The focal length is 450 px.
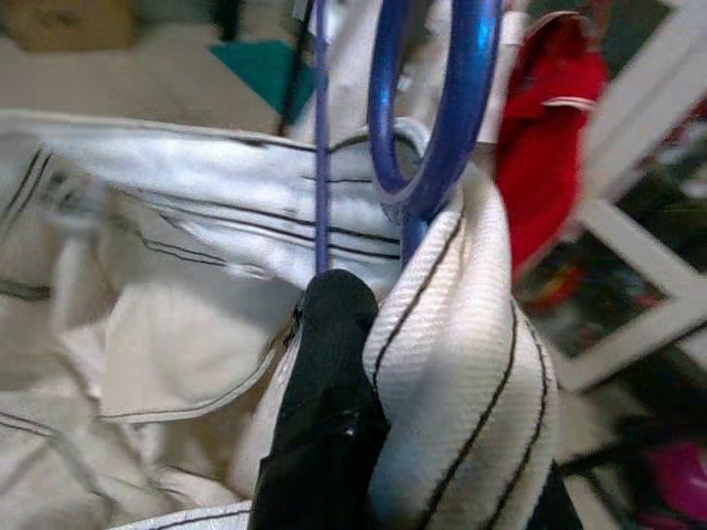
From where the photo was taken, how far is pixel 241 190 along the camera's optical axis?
0.14m

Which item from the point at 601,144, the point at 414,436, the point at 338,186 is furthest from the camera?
the point at 601,144

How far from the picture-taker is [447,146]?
0.06m

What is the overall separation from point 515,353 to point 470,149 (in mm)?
30

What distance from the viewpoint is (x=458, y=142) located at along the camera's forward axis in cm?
6.4

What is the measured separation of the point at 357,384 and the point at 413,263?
1.9 cm

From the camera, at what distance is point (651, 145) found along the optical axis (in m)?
0.82

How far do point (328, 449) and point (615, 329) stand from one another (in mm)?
1104

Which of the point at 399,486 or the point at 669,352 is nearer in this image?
the point at 399,486

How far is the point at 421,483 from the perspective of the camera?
60 mm

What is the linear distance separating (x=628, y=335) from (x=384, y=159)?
1.06 meters

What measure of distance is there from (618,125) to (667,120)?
7.7cm

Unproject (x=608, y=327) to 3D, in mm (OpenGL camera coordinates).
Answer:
(577, -157, -997)

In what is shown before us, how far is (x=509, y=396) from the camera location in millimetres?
60

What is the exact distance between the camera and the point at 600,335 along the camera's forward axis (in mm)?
1016

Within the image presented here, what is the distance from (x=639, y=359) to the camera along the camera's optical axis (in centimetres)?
96.4

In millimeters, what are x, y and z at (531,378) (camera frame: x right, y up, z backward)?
(25, -17, -61)

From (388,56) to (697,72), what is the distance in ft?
2.79

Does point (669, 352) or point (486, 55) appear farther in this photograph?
point (669, 352)

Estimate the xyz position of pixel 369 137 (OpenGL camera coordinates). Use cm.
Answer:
(0.4, 2.9, -10.9)

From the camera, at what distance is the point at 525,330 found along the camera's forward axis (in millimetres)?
63

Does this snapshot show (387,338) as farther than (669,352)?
No

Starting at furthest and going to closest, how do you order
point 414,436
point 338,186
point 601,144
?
point 601,144
point 338,186
point 414,436
